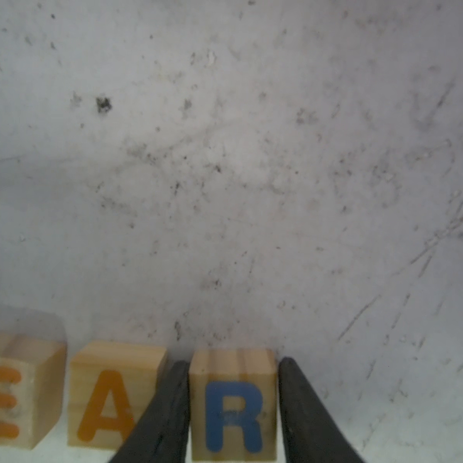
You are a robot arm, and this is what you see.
Operator: left/right distance from the fingertips to the orange-A wooden cube at x=110, y=401
Use a full sentence.
Robot: Measured left/right from the fingertips, the orange-A wooden cube at x=110, y=401 sits 42 millimetres to the left.
Operator: In the tool frame, where vertically is the orange-A wooden cube at x=110, y=401 compared with the gripper's line of pointing? Use a full sentence.
Robot: The TCP, moving up or down in the tool frame to center on the orange-A wooden cube at x=110, y=401, needs to go 3 millimetres down.
Operator: how far from the pale wooden blue-R cube at x=233, y=417 are the gripper tips right now
Use a full sentence.
Robot: The distance separating the pale wooden blue-R cube at x=233, y=417 from the fingertips is 14 millimetres.
